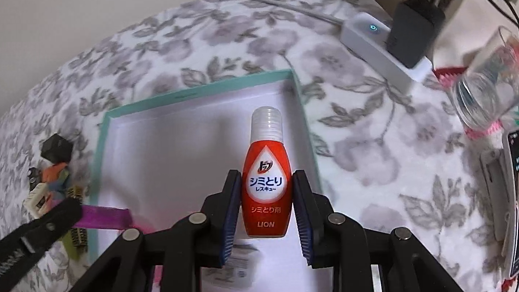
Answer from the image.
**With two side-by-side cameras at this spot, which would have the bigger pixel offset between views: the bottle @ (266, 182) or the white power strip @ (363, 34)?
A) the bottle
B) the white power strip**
A

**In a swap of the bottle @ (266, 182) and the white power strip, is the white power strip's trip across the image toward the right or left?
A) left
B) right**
A

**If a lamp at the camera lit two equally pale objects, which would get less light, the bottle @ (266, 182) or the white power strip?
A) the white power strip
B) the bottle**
A

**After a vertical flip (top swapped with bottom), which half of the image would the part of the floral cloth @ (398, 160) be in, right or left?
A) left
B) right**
B

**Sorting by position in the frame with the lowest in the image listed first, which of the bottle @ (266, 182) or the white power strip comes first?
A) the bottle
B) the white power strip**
A

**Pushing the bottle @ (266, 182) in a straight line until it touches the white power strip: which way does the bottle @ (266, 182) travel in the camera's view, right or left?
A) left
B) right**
B

